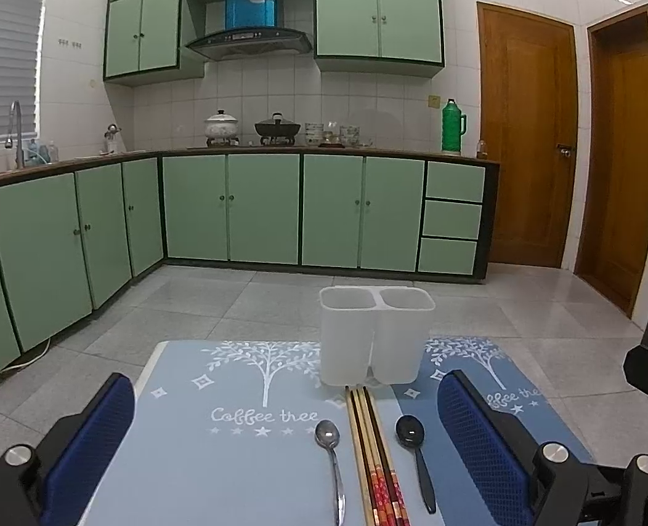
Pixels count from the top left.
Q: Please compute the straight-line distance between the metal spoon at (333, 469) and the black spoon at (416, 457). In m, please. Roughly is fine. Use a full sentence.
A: The Euclidean distance from the metal spoon at (333, 469) to the black spoon at (416, 457) measures 0.09 m.
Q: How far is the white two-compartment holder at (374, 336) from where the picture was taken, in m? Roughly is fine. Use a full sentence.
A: From the lens, the white two-compartment holder at (374, 336) is about 0.48 m away.
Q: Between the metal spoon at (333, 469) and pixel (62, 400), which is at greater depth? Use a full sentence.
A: As for the metal spoon at (333, 469) and pixel (62, 400), the farther away is pixel (62, 400).
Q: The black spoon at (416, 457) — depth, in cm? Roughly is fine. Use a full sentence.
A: In this image, the depth of the black spoon at (416, 457) is roughly 37 cm.
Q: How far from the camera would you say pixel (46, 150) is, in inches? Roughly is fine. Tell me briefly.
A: The z-distance from the camera to pixel (46, 150) is 66 in.
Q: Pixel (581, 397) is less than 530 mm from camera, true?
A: No
